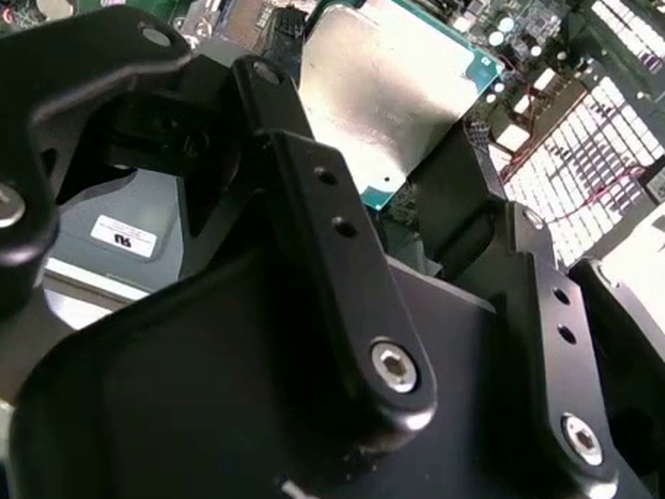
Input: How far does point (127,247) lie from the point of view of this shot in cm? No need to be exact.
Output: 29 centimetres.
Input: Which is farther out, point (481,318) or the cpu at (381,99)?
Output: The cpu at (381,99).
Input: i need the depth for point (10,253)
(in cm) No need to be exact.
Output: 6 centimetres.
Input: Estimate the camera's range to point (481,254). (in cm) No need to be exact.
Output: 12 centimetres.
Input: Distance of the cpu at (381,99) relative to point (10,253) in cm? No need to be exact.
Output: 11 centimetres.
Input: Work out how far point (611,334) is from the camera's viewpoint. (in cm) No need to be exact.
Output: 12 centimetres.
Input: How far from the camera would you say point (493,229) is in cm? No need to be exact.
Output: 13 centimetres.
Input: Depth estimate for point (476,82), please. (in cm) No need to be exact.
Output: 15 centimetres.
